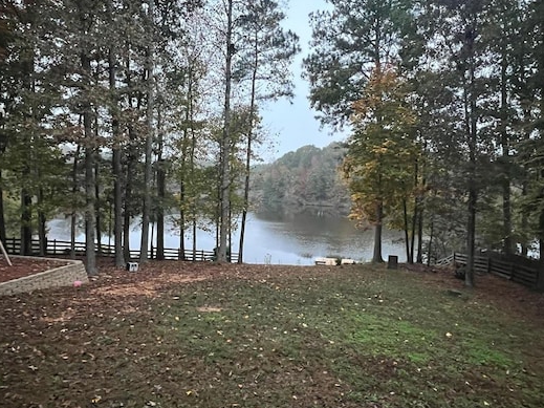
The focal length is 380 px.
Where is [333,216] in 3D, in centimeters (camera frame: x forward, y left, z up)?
(5005, -811, -162)

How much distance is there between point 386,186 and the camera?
1357 cm

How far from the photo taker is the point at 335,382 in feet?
13.2

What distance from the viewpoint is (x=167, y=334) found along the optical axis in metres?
4.95

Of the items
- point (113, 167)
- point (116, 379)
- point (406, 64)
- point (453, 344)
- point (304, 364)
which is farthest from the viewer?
point (406, 64)

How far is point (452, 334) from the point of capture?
6.04 metres

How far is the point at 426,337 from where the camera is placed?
5.70m

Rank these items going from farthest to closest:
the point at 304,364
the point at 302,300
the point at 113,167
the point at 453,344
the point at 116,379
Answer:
the point at 113,167
the point at 302,300
the point at 453,344
the point at 304,364
the point at 116,379

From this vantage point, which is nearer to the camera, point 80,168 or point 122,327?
point 122,327

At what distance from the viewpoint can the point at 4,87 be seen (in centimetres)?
1085

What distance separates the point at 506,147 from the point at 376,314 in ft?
20.3

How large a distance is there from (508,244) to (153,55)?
13114mm

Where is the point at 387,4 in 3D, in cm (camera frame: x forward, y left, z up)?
(1371, -418, 722)

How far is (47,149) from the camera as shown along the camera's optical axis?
10.6 metres

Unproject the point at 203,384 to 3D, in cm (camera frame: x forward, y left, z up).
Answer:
(374, 66, -175)

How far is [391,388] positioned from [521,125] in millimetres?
6521

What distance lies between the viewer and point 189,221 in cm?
1526

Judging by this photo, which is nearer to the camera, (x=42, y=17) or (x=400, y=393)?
(x=400, y=393)

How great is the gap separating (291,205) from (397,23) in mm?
44072

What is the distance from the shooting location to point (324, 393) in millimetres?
3785

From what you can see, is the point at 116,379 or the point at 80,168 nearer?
the point at 116,379

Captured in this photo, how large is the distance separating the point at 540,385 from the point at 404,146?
9.22m

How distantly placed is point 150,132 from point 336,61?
818cm
